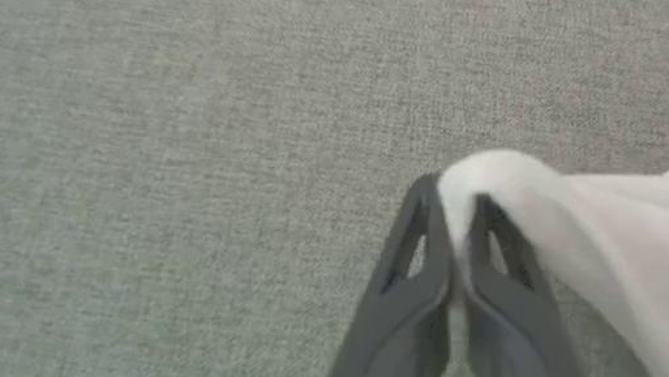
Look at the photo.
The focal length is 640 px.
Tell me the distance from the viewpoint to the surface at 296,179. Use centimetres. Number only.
14.9
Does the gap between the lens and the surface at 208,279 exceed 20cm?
No.
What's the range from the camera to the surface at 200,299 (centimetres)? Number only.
14.0
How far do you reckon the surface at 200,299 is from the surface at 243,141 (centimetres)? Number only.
3.6
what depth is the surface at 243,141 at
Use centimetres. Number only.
15.5
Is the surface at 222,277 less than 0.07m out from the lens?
No.
